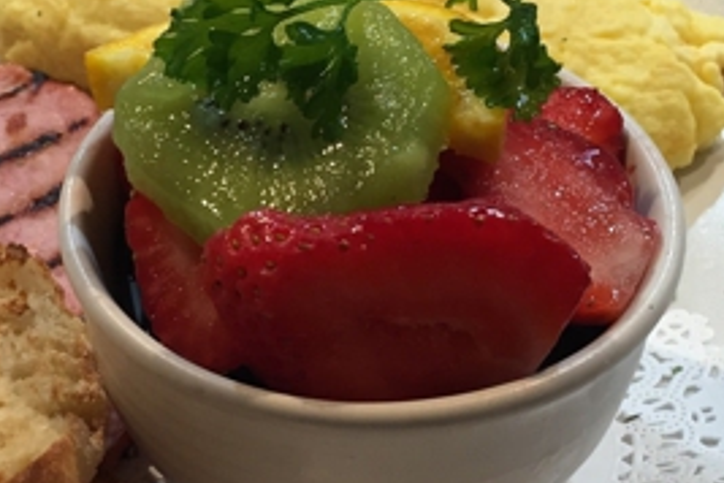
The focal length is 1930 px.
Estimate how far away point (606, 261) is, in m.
0.317
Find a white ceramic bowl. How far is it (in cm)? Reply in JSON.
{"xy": [353, 440], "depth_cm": 30.3}
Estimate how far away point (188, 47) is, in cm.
31.3
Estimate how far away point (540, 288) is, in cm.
29.4
